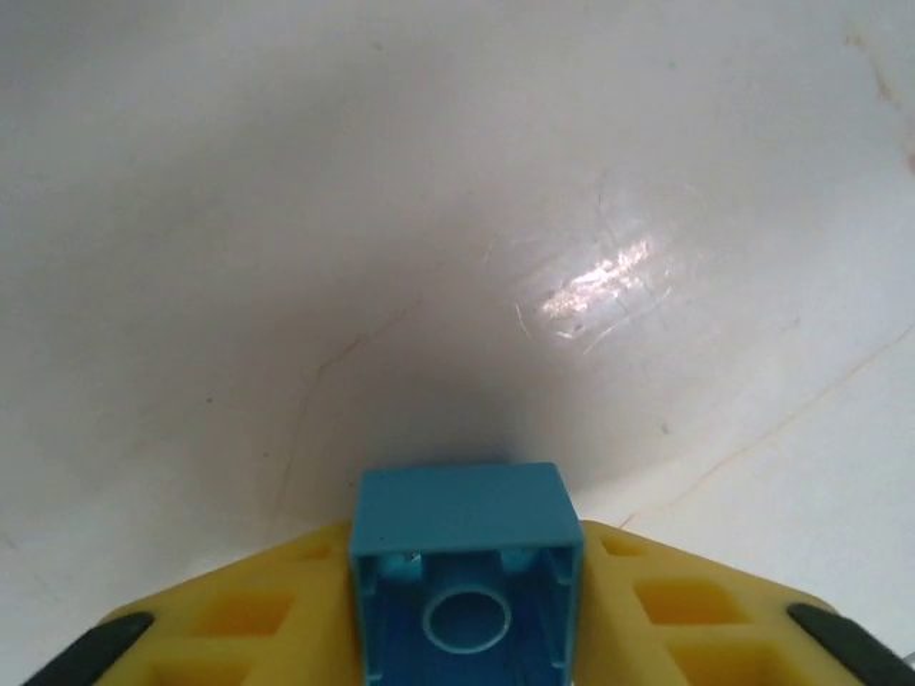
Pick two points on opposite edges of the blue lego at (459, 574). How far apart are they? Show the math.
True span ≈ 3.1 cm
Edges: (353, 574), (579, 574)
Span in pixels = 579 − 353 = 226 px
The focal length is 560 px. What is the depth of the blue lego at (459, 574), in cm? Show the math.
Distance from the camera = focal length × true span ÷ span in pixels = 560 × 3.1 ÷ 226 = 7.7 cm
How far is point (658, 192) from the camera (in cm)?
8.7
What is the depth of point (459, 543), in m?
0.08
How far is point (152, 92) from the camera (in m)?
0.07
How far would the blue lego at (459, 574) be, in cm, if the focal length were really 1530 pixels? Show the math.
Distance from the camera = focal length × true span ÷ span in pixels = 1530 × 3.1 ÷ 226 = 21.0 cm
